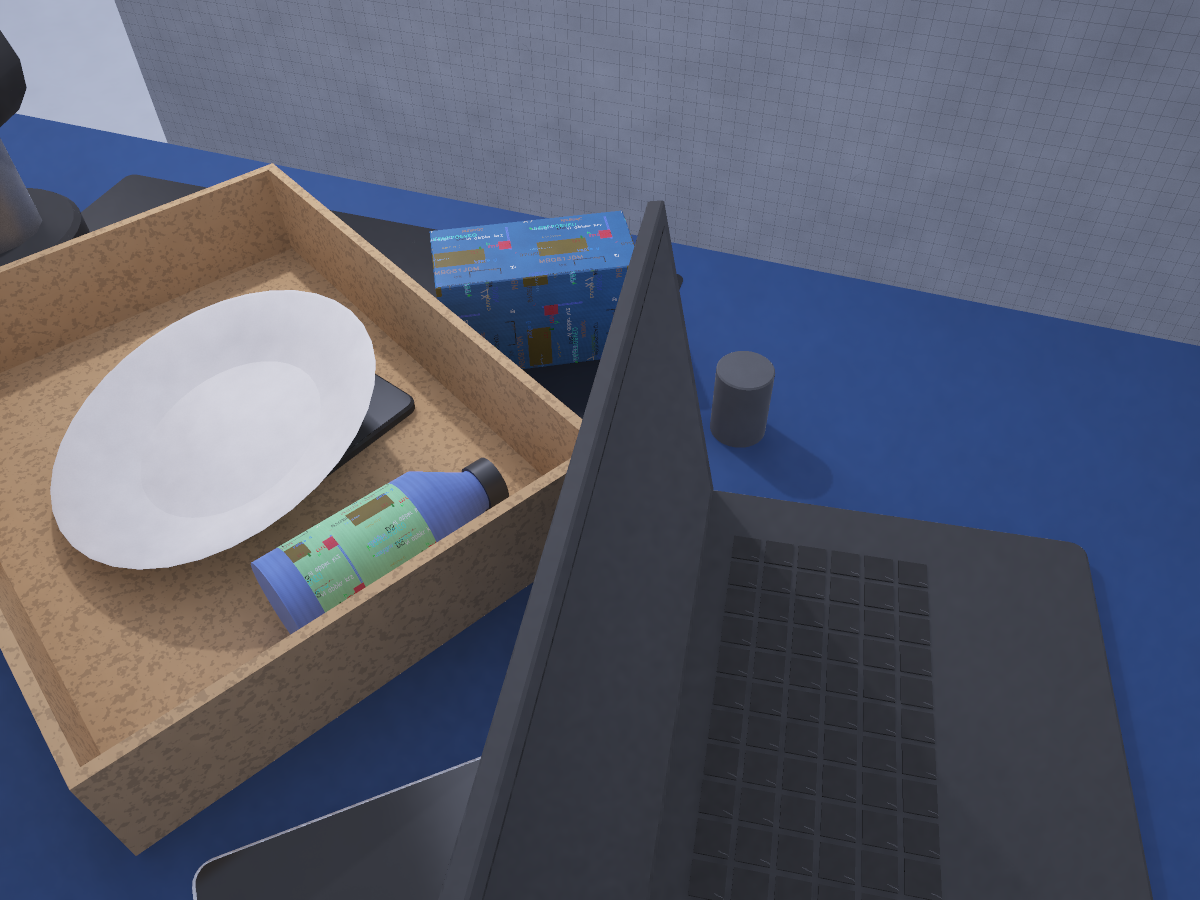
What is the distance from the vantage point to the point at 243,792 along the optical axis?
46.4cm

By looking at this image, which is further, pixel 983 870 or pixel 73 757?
pixel 983 870

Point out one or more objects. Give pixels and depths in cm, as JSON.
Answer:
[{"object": "bottle", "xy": [372, 539], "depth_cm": 49.6}, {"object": "phone", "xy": [353, 849], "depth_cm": 43.7}]

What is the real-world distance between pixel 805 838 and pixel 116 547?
1.344ft

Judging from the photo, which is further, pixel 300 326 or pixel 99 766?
pixel 300 326

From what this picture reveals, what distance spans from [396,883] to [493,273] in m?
0.370

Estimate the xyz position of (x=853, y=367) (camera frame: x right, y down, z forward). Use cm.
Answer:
(18.3, -6.0, 67.5)

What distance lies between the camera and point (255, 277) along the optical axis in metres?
0.748

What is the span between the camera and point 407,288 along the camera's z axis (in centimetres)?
62.2

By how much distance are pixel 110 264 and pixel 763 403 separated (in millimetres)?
480

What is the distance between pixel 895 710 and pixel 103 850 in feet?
1.290

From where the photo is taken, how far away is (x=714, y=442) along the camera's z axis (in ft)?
2.052

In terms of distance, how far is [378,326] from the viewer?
70.4 centimetres

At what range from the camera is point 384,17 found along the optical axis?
3.419ft

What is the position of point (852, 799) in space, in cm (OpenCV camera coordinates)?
(12.1, 16.7, 44.7)

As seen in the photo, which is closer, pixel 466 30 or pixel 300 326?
pixel 300 326

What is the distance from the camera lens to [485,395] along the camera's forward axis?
609 millimetres

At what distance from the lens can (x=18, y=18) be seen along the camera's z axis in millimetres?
3076
